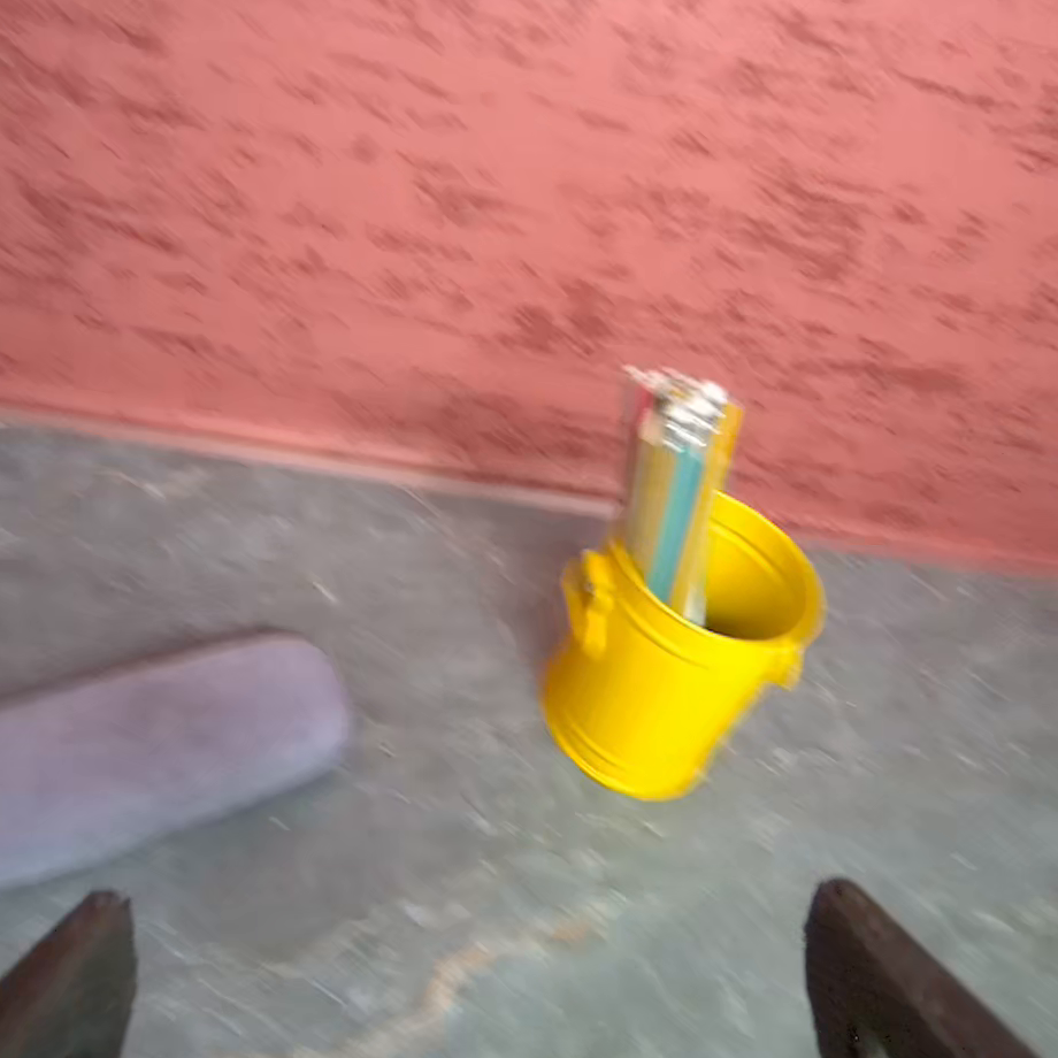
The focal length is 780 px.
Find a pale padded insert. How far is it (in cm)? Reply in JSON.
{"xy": [99, 765], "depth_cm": 29.7}
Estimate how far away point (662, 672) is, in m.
0.331
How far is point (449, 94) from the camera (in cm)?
38.3
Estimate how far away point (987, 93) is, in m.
0.392
